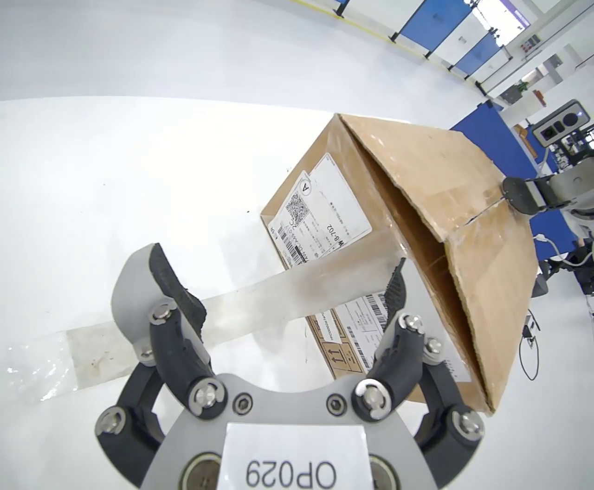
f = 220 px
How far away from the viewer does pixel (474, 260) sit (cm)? 16.4 centimeters
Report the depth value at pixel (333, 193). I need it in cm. 18.9 centimeters
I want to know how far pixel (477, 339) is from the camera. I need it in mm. 136 millimeters
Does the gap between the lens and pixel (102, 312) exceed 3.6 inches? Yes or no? Yes
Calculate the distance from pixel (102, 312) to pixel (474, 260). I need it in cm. 30.6 centimeters
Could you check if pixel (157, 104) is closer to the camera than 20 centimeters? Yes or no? No
